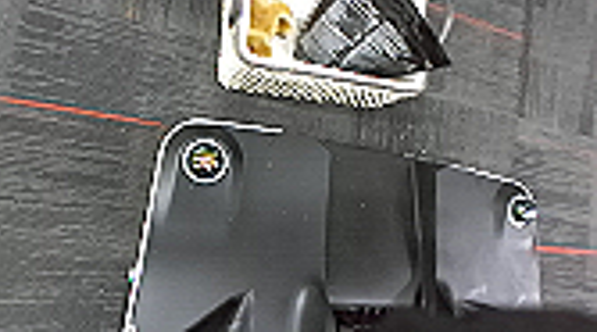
Tell me the distance from the camera to the surface at column 119, row 98. Measure in inches. Leave out the unit.
Answer: 24.2
Camera-to-surface at column 427, row 123 range in inches? Leave out the unit.
Answer: 34.2
Of the two, the surface at column 577, row 301 and the surface at column 137, row 94, which is closest to the camera?
Answer: surface at column 137, row 94
Is the surface at column 273, row 198 farther from the camera than the surface at column 205, row 116?
Answer: no
Let me know the depth of the surface at column 452, row 283. Measure in inches. Leave out the unit.
Answer: 20.0
